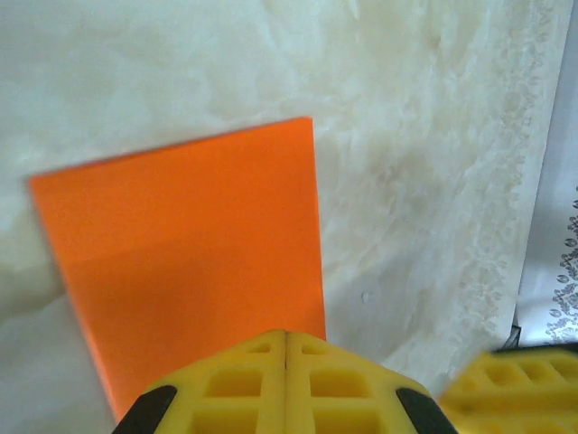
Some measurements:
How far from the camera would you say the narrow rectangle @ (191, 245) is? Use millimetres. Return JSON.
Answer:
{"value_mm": 114}
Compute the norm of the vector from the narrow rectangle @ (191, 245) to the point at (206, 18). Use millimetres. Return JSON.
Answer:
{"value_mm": 69}
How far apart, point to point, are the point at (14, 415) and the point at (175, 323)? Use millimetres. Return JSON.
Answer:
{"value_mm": 45}
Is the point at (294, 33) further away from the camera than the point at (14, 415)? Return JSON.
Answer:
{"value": true}
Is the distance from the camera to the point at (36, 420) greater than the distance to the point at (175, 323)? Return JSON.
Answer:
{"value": false}
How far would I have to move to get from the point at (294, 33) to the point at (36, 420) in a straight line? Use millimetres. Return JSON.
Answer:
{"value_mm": 144}
